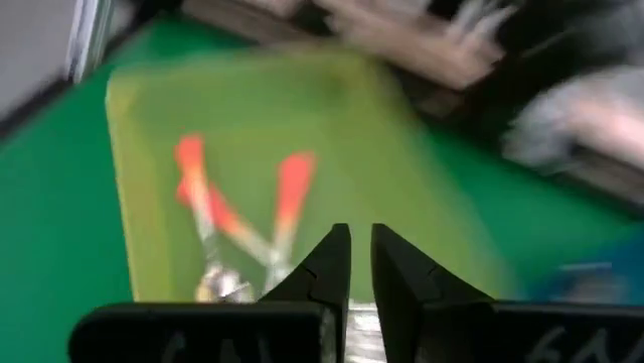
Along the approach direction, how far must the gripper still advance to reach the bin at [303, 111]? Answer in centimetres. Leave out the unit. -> 21.5
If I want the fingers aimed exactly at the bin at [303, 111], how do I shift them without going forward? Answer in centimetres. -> left by 3.1, up by 1.0
